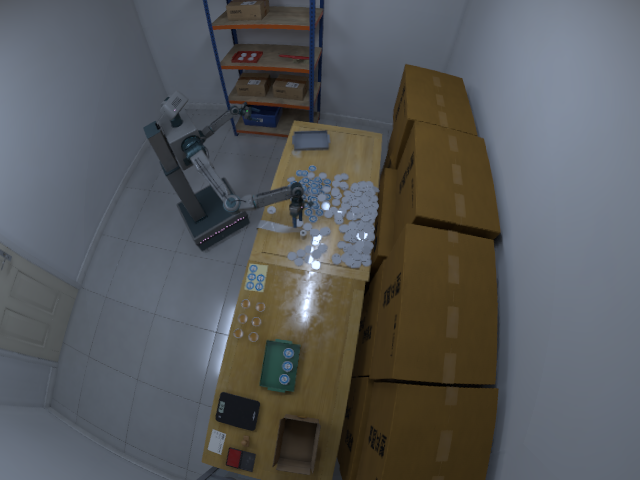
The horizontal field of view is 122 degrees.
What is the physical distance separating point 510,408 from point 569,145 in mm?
1005

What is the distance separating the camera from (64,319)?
6.897 feet

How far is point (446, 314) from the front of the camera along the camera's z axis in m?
1.03

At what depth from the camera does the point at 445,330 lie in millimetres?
1007

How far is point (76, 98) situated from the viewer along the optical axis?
1.83 m

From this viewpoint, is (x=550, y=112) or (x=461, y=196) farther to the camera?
(x=461, y=196)

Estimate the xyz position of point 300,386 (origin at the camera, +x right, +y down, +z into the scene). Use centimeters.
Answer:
(-10.0, 75.4, 142.3)

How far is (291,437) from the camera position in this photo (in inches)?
51.02

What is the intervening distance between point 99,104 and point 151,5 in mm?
1160

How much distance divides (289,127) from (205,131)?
115.2 cm

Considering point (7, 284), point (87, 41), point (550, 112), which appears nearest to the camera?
point (550, 112)

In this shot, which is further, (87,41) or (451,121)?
(87,41)

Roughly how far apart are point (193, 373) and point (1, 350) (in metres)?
1.72

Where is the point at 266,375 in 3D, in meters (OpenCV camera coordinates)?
(-0.278, 0.704, 1.439)

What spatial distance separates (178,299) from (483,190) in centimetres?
237.8

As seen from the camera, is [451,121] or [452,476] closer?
[452,476]

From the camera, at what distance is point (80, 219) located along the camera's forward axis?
224.6 centimetres

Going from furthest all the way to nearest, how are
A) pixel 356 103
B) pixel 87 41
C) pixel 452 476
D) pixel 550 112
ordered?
pixel 356 103 > pixel 87 41 > pixel 550 112 > pixel 452 476

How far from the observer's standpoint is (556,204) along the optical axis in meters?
0.86

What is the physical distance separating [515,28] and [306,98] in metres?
2.02

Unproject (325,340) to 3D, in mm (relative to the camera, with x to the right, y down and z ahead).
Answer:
(29, 532, 1535)

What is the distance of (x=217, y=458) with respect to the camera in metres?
1.22

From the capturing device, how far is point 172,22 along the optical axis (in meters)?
2.27
